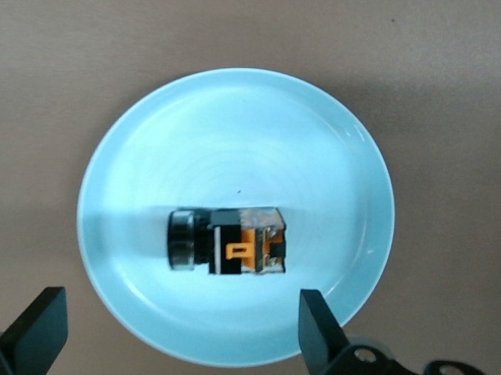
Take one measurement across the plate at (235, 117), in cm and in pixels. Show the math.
True span: about 18.7 cm
Edge pixels: (101, 300), (368, 133)
Apparent span = sqrt((368 - 101)^2 + (300 - 133)^2) = 315 px
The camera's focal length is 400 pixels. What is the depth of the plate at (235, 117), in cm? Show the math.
Depth = focal length * true span / apparent span = 400 * 18.7 / 315 = 23.7 cm
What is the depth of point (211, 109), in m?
0.228
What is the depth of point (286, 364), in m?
0.276
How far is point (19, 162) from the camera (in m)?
0.243
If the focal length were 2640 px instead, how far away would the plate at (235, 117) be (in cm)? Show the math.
Depth = focal length * true span / apparent span = 2640 * 18.7 / 315 = 156.7 cm
